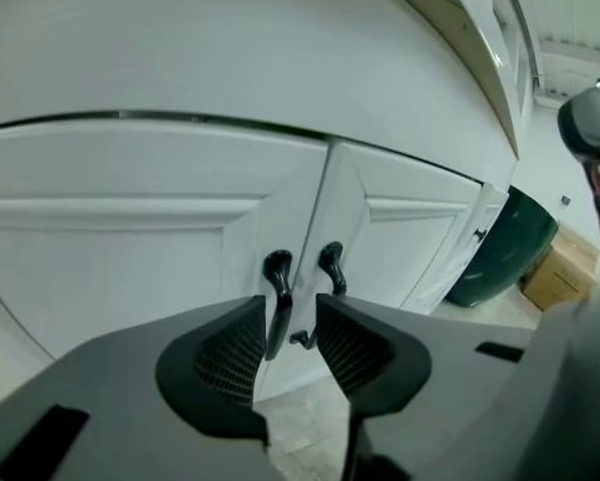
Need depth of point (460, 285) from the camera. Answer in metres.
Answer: About 0.825m.
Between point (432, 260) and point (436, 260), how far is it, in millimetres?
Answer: About 16mm.
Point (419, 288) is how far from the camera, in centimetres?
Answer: About 30.1cm.
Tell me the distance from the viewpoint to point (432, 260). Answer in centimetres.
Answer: About 25.4cm.
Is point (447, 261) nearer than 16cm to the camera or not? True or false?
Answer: False.
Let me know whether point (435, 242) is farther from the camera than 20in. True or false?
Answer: False.
